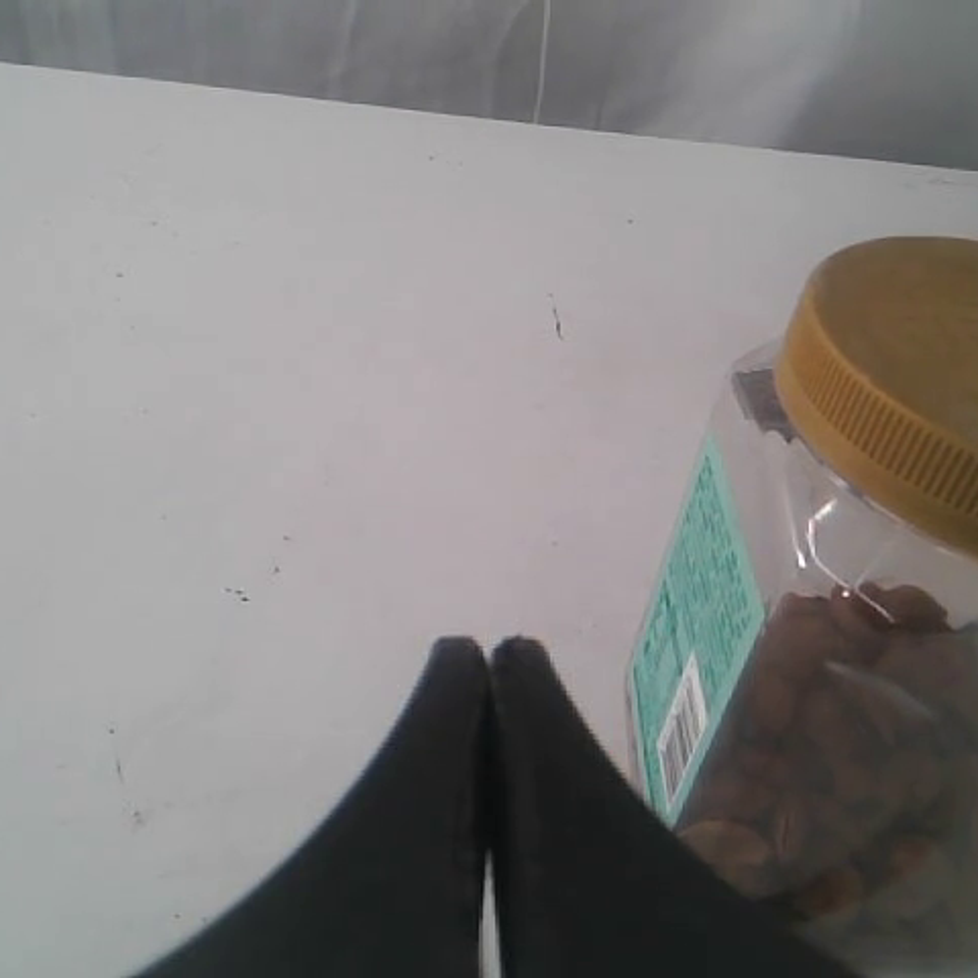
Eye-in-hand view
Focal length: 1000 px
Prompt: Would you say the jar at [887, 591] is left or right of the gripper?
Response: right

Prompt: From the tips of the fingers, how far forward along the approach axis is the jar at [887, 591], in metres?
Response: 0.058

